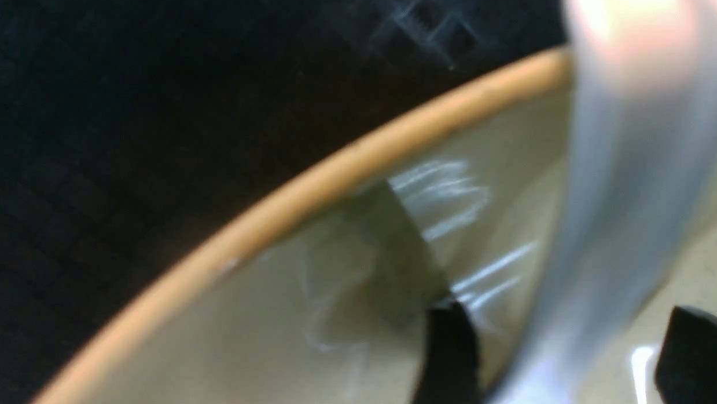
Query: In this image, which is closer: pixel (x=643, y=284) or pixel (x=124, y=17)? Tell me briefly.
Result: Between pixel (x=643, y=284) and pixel (x=124, y=17), the lens is nearest to pixel (x=124, y=17).
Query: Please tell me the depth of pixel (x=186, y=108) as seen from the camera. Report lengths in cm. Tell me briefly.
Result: Pixel (x=186, y=108) is at a depth of 12.8cm.
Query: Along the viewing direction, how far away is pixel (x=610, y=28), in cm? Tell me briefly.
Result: The range from the camera to pixel (x=610, y=28) is 12.7cm.
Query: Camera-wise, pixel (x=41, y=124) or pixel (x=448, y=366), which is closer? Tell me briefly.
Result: Between pixel (x=41, y=124) and pixel (x=448, y=366), the lens is nearest to pixel (x=448, y=366).
